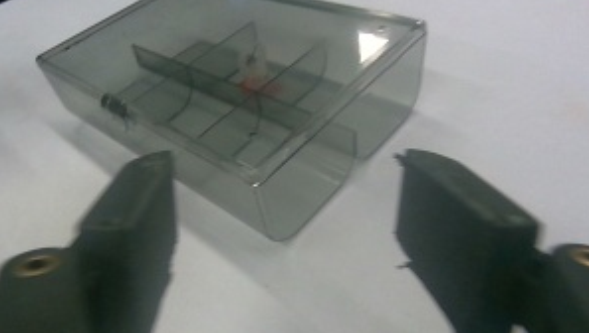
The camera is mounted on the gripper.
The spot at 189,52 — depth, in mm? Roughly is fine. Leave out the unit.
323
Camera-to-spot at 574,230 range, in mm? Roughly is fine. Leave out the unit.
177
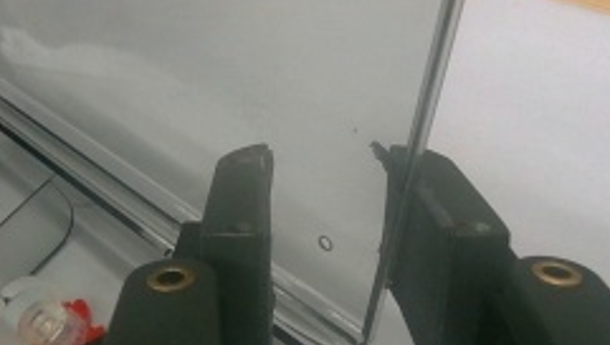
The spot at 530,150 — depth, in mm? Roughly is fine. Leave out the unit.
180
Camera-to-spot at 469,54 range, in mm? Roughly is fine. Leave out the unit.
210
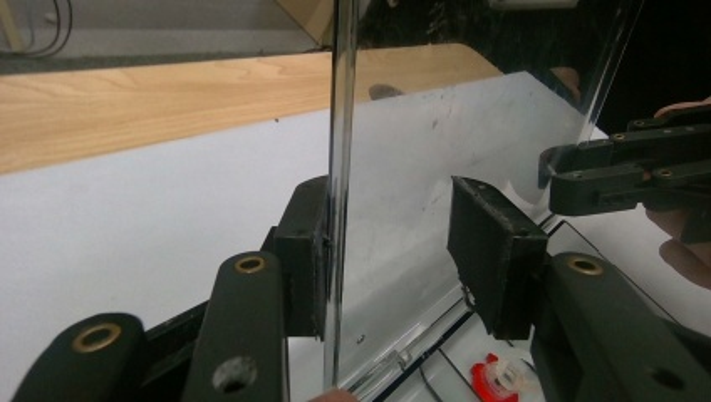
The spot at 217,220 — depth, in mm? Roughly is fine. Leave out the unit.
187
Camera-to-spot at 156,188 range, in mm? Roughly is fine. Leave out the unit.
187
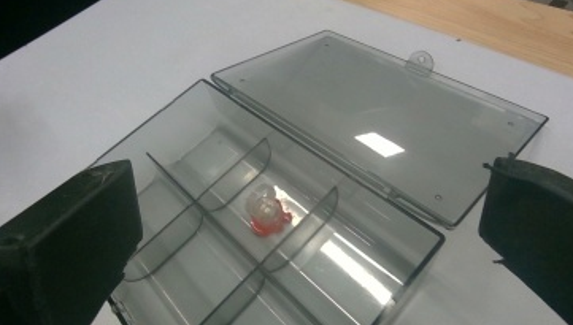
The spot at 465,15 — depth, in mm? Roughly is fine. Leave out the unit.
322
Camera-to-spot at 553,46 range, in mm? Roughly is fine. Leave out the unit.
280
